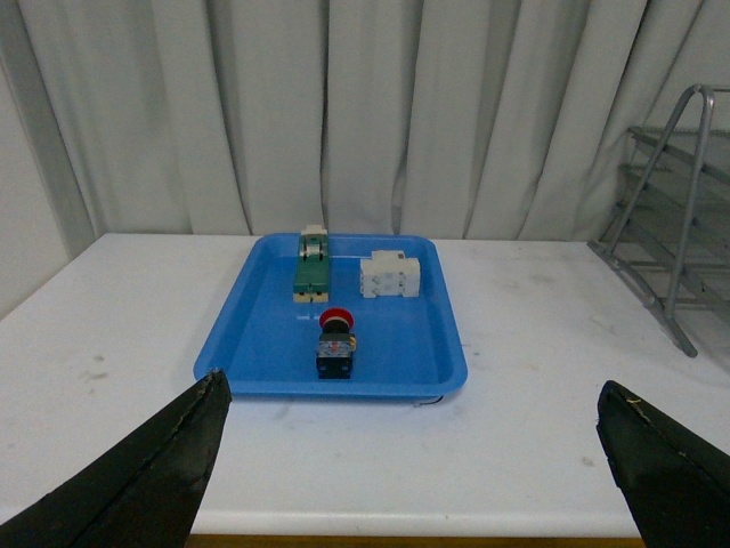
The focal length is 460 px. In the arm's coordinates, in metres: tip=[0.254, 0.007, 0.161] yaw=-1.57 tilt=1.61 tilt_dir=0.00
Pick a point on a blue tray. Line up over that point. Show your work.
Blue tray: at (265, 333)
Going straight down, the gripper lands: below the image
Gap right in the image ~ -0.116 m
Gap up in the image ~ 0.357 m
Image right, in the arm's axes = (cos(yaw), sin(yaw)) = (cos(-1.57), sin(-1.57)) = (0.001, -1.000)
Image up, in the arm's axes = (-sin(yaw), cos(yaw)) = (1.000, 0.001)
Move = gap right * image right + gap up * image up = -0.116 * (0.001, -1.000) + 0.357 * (1.000, 0.001) = (0.357, 0.116) m
Goal = tip + move = (0.254, 0.007) + (0.357, 0.116) = (0.611, 0.123) m
Distance to move = sqrt(0.357**2 + 0.116**2) = 0.375 m
Already lined up (within 0.02 m)? 0.375 >= 0.02, so no
